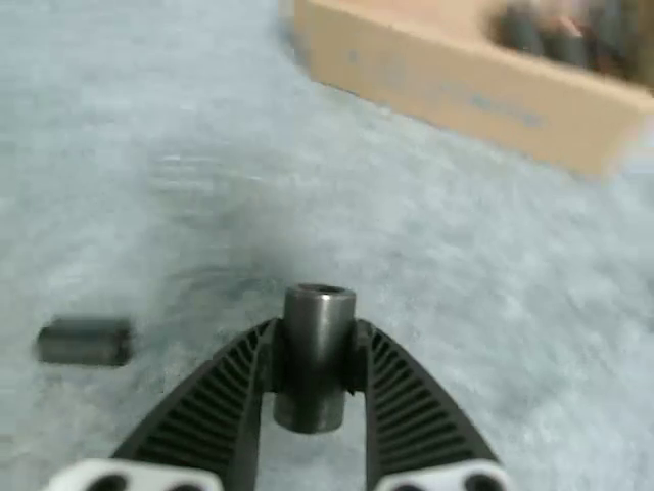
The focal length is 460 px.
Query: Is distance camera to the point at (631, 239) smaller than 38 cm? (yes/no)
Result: Yes
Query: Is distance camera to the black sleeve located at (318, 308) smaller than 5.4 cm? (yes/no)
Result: No
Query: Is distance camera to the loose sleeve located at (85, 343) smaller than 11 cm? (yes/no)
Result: No
